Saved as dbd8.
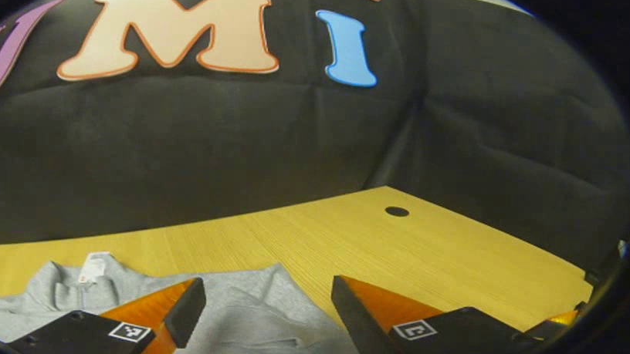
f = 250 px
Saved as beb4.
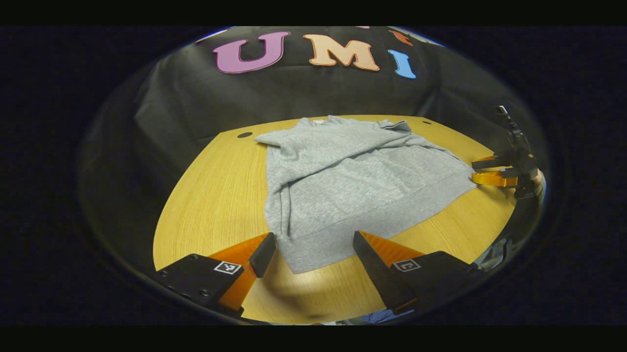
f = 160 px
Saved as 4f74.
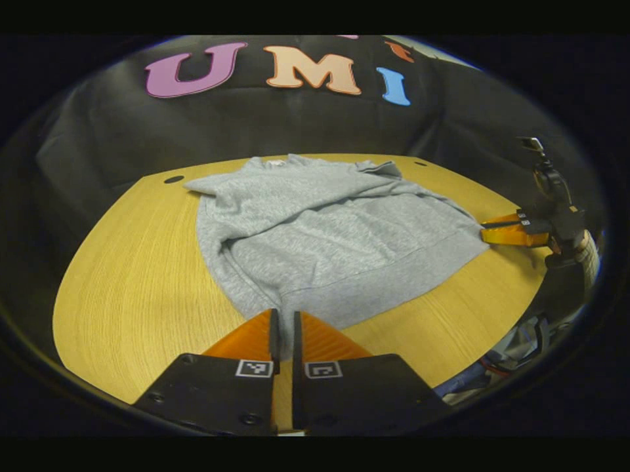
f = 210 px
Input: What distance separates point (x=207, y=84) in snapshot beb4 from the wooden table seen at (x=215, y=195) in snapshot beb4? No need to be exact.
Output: Roughly 53 centimeters.
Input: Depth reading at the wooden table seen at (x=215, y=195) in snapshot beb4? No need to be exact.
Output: Roughly 23 centimeters.
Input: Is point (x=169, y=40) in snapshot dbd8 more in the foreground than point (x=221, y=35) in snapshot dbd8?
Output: Yes.
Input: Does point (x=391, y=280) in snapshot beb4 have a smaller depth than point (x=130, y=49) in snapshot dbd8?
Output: Yes.
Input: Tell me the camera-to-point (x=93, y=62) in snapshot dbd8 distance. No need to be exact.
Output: Roughly 21 centimeters.
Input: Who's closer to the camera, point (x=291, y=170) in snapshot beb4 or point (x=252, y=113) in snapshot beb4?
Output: Point (x=291, y=170) in snapshot beb4.
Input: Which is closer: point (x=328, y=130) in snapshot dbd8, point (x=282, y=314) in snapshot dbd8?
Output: Point (x=282, y=314) in snapshot dbd8.
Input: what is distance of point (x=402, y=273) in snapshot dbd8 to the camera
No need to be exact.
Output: Roughly 34 centimeters.
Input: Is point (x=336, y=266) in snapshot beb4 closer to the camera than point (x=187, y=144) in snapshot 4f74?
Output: Yes.
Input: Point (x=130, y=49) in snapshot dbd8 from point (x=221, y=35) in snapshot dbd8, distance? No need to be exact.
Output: Roughly 15 centimeters.
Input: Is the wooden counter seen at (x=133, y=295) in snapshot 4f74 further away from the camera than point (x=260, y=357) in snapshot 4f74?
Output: Yes.
